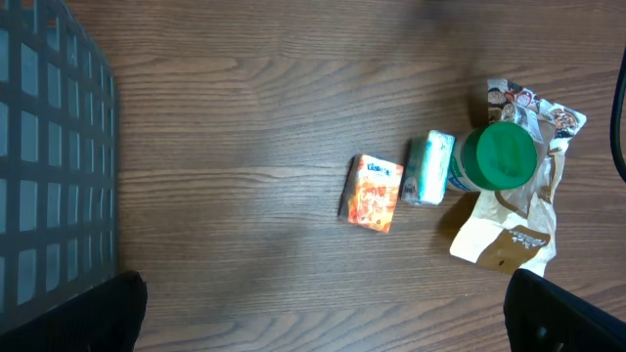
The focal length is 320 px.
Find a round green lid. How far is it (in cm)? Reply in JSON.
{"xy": [499, 148], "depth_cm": 30.0}
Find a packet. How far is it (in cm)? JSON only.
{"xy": [375, 177], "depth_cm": 33.7}
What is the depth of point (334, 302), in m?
0.350
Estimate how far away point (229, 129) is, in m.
0.346
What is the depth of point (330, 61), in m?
0.369
